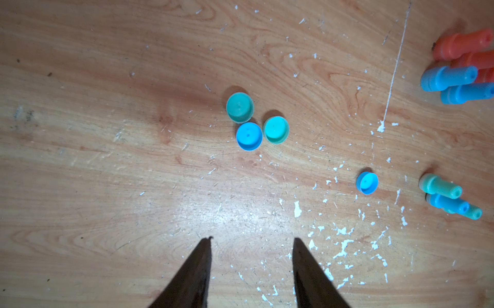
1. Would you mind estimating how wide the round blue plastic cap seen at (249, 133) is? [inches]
1.0 inches.
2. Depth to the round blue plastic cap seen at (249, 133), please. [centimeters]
17.4 centimeters.
